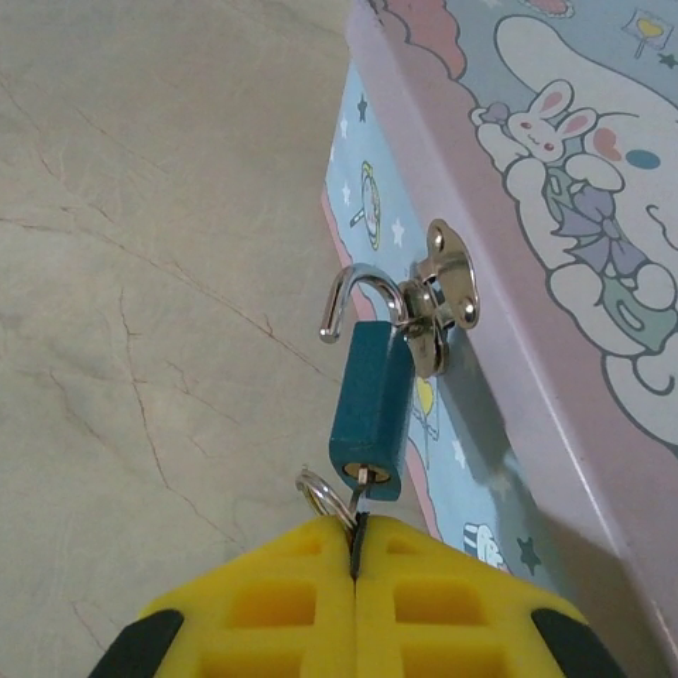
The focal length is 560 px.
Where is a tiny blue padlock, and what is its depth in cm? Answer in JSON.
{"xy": [370, 427], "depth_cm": 9.0}
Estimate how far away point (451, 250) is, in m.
0.099
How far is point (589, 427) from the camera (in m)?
0.080
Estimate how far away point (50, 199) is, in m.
0.171
